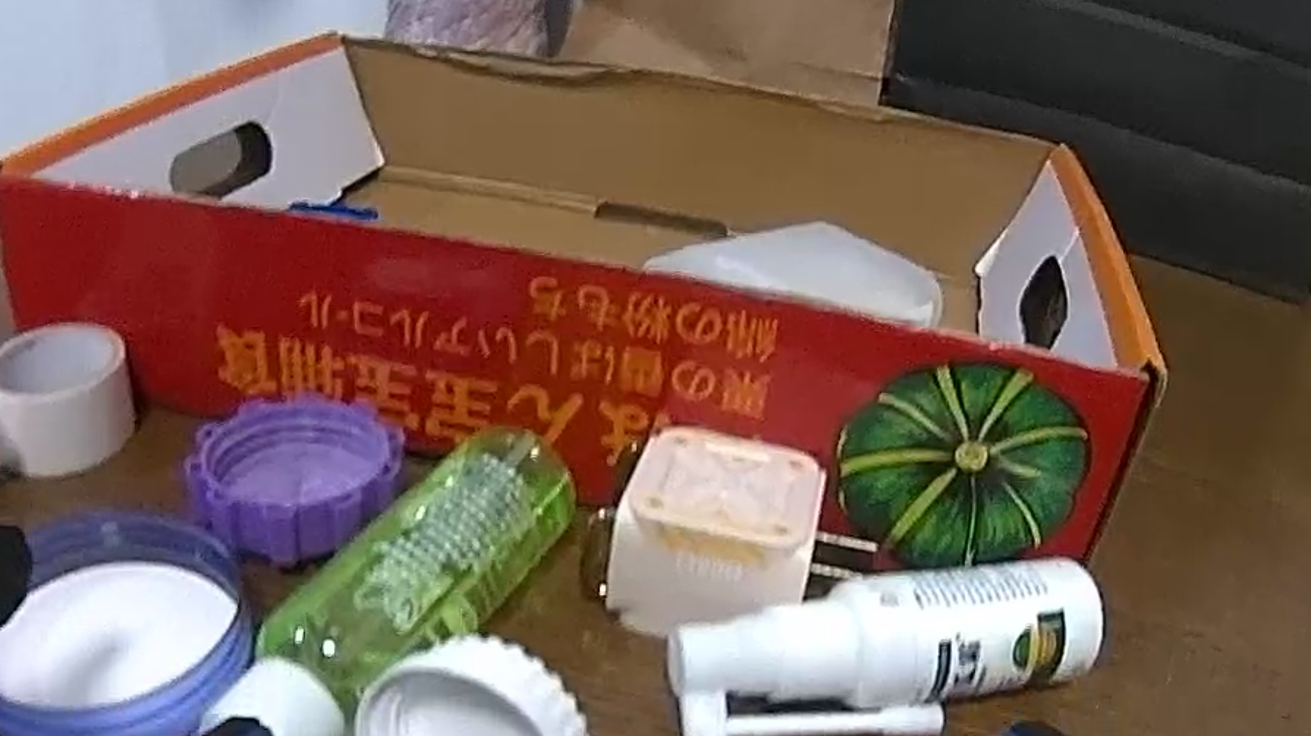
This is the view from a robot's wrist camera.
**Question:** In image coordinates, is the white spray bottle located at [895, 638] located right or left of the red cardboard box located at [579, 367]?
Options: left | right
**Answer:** right

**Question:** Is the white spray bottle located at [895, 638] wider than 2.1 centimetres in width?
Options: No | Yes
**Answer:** Yes

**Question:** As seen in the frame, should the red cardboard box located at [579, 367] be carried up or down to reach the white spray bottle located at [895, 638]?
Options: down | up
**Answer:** down

